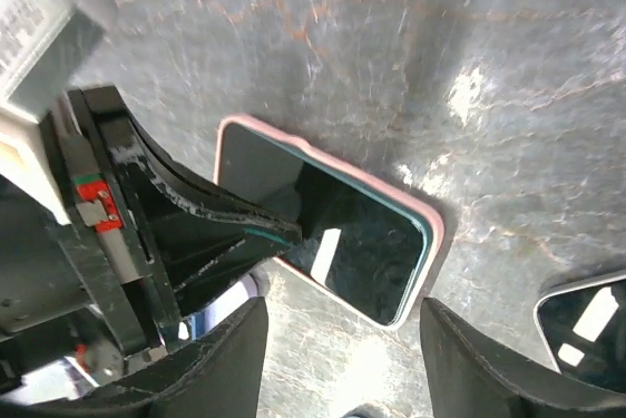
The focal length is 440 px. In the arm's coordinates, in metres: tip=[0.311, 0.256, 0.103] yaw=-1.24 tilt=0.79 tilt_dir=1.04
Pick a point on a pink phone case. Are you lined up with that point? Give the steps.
Pink phone case: pixel (400, 196)
Spot straight below the gripper: (435, 249)
Gap right in the image ≈ -0.023 m
Gap up in the image ≈ 0.024 m
Image right, in the arm's axes = (cos(yaw), sin(yaw)) = (cos(-1.24), sin(-1.24)) = (0.325, -0.946)
Image up, in the arm's axes = (-sin(yaw), cos(yaw)) = (0.946, 0.325)
Move = gap right × image right + gap up × image up = -0.023 × (0.325, -0.946) + 0.024 × (0.946, 0.325) = (0.015, 0.030) m
New position = tip + move = (0.311, 0.256) + (0.015, 0.030) = (0.326, 0.286) m
Length of the move = √(0.015² + 0.030²) = 0.034 m
Lined up (within 0.02 m)? 0.034 ≥ 0.02, so no
